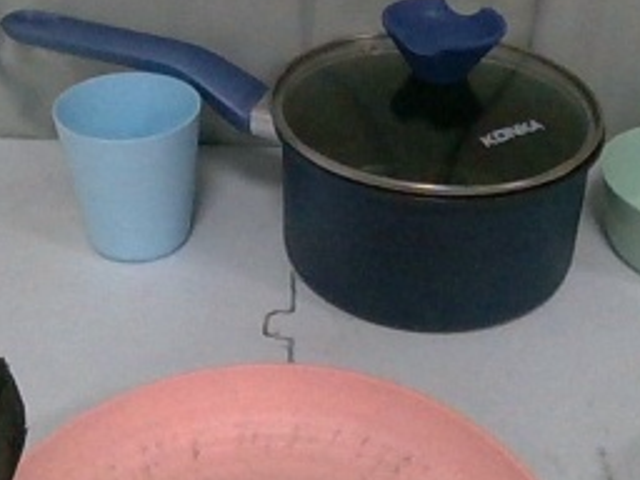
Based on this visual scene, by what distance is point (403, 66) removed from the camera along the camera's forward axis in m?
0.54

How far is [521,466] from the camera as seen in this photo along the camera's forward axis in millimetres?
401

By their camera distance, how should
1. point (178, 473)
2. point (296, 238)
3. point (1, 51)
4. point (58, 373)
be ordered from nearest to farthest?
1. point (178, 473)
2. point (58, 373)
3. point (296, 238)
4. point (1, 51)

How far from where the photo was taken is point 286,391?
0.44 meters

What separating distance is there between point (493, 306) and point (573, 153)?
8.6cm

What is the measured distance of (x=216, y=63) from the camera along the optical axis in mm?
551

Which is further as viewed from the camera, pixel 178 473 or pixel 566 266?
pixel 566 266

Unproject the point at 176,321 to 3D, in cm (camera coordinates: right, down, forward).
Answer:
(-7.4, 4.1, 51.7)

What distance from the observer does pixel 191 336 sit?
1.662 ft

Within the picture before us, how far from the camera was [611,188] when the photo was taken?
0.54m

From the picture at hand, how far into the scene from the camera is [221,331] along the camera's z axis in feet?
1.68

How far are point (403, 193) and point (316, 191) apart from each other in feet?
0.16

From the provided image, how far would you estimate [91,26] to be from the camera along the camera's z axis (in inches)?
22.34

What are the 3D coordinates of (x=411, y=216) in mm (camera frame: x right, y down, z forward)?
(42, -11, 462)

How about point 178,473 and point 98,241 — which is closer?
point 178,473

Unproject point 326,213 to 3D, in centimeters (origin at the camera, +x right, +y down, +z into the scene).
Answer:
(0.3, -1.3, 48.9)

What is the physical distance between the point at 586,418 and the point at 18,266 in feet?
1.01

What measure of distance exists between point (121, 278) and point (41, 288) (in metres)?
0.04

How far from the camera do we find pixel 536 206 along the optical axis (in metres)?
0.47

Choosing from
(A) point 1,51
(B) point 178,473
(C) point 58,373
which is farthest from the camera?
(A) point 1,51

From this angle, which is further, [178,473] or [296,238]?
[296,238]

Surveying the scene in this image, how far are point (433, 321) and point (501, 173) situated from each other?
0.285ft

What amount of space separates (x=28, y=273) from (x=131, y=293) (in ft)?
0.20
